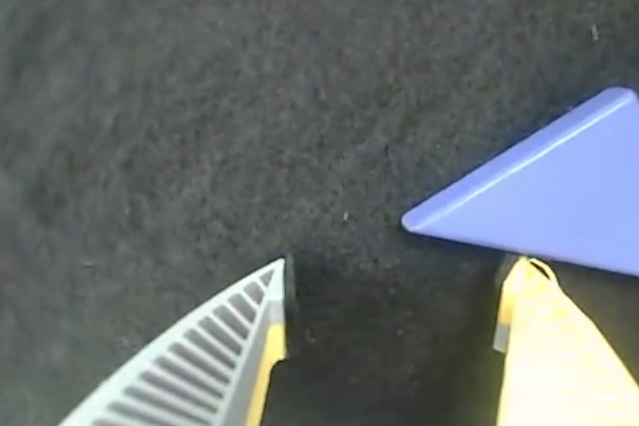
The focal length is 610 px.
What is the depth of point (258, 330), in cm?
10.4
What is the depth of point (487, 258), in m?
0.125
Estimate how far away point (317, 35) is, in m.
0.111
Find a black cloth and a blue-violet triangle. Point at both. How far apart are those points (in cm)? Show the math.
Black cloth: pixel (111, 34), depth: about 10.8 cm
Blue-violet triangle: pixel (571, 194), depth: about 11.7 cm
Offset across the image: about 9.0 cm
Depth offset = 11.7 - 10.8 = 0.9 cm
Straight-line distance = sqrt(offset across the image^2 + depth offset^2) = sqrt(9.0^2 + 0.9^2) = 9.0 cm
